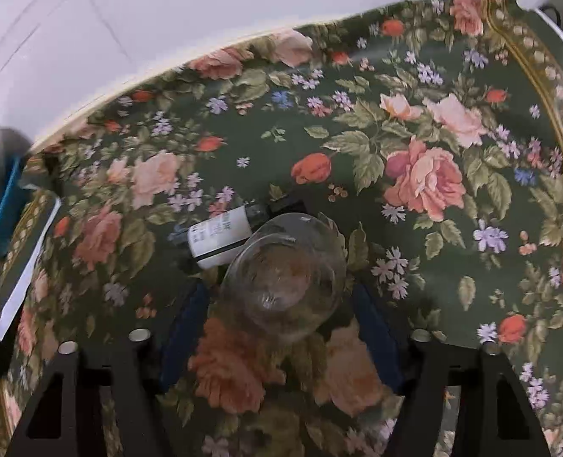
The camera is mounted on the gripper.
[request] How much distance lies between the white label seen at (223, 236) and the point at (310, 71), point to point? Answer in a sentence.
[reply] Taking depth into account, the white label seen at (223, 236) and the point at (310, 71) are 170 mm apart.
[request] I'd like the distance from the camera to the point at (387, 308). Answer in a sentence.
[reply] The z-distance from the camera to the point at (387, 308) is 88 mm.
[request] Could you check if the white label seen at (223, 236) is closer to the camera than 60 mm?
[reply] nope
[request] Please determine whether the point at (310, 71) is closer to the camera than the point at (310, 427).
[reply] nope
